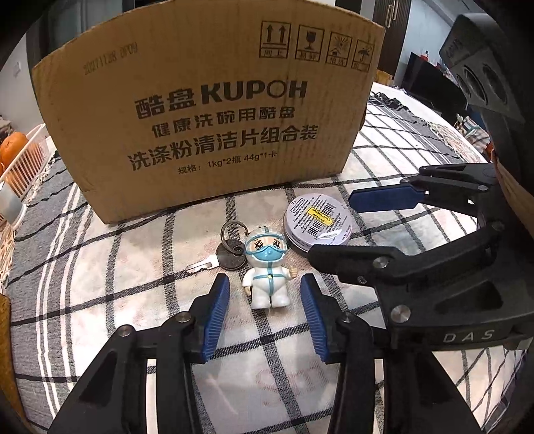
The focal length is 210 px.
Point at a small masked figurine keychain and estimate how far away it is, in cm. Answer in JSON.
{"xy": [266, 246], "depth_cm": 11.8}
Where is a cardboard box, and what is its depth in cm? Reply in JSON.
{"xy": [179, 101], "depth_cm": 9.0}
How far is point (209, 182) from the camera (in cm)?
14.8
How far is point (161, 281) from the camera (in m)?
0.125
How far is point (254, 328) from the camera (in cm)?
11.3
